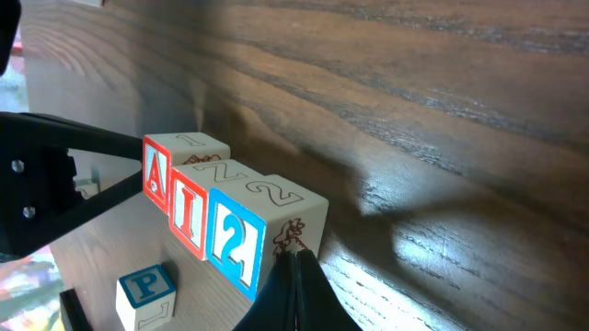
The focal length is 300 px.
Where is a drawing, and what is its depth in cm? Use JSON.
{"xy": [291, 230], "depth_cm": 9.3}
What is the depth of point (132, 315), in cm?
18.9
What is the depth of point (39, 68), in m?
0.497
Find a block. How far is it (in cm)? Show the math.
Location: (145, 290)
Edges: (116, 310), (175, 289)
Span in pixels = √((175 − 116)² + (310 − 289)²) = 63 px
Actual span ≈ 4.4 cm
Distance = focal length × actual span / span in pixels = 300 × 4.4 / 63 = 21.0 cm
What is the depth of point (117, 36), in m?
0.229
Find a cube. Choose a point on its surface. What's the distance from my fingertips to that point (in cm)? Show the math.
Where the fingertips would meet: pixel (291, 273), depth ≈ 9.5 cm
Cube: pixel (172, 150), depth ≈ 12.5 cm
Ahead = object depth − fingertip depth = 12.5 − 9.5 = 3.0 cm
Right of the fingertips ≈ -5.0 cm
Down from the fingertips ≈ -4.1 cm
Distance = √(ahead² + right² + down²) = √(3.0² + (-5.0)² + (-4.1)²) = 7.1 cm
